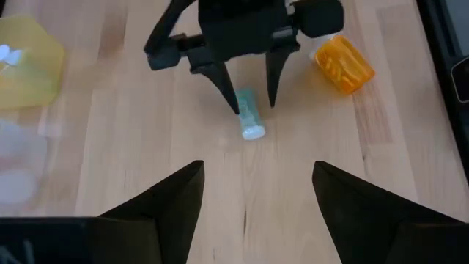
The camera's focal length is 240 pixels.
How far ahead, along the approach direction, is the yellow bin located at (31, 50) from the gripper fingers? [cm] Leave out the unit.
27.6
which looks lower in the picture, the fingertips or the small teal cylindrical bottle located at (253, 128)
the fingertips
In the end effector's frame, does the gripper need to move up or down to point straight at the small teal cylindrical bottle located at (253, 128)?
down
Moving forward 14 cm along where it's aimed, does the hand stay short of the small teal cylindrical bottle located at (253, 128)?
yes
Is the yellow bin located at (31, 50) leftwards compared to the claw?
yes
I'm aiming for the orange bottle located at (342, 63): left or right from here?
right
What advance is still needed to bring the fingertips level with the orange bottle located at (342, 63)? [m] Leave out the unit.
0.182
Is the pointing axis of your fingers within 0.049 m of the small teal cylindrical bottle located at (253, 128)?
yes
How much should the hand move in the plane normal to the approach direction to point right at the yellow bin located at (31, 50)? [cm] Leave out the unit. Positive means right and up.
-31.8, 5.3
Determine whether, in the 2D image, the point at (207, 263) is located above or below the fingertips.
below
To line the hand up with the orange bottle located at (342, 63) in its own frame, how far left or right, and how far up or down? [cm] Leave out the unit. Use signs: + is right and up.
10.9, 4.0
